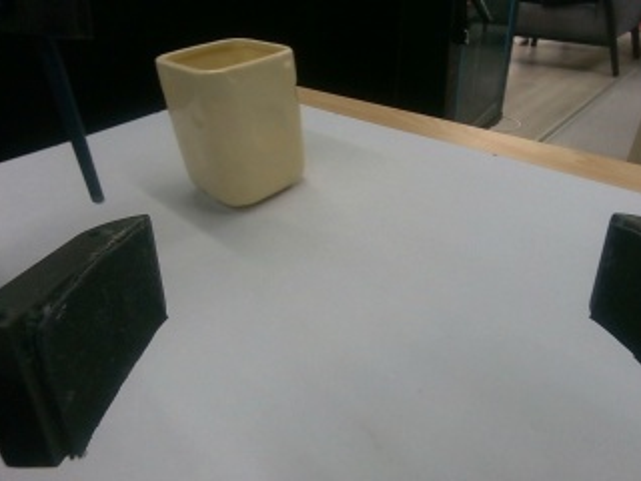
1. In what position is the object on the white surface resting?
It is standing upright.
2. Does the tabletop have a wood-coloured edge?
Yes, it does.
3. Which object, the spot at 67,205 or the spot at 211,123, has more distance to the camera?
The spot at 67,205 is the more distant one.
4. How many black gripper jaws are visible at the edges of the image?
Two
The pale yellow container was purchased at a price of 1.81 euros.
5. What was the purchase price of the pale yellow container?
The purchase price of the pale yellow container was 1.81 euros.
6. Camera-to-cup at pixel 233,121 range?
The cup at pixel 233,121 sits about 31.1 cm away.
